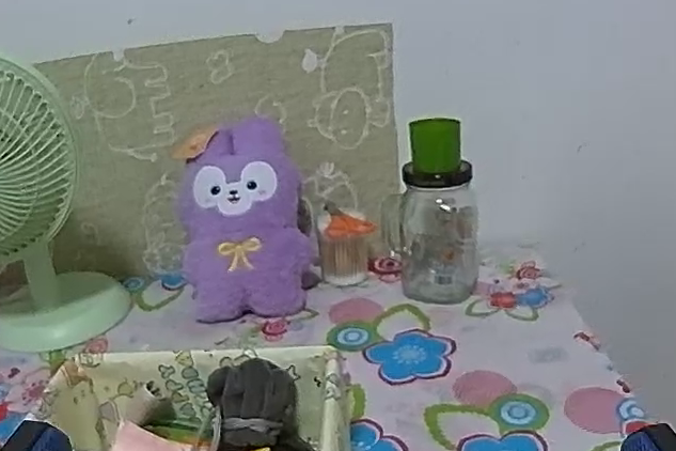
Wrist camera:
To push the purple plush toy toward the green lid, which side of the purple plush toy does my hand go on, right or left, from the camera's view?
Left
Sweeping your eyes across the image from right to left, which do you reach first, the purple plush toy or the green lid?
The green lid
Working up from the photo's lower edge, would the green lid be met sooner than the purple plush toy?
No
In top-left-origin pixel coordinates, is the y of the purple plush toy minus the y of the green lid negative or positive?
Positive
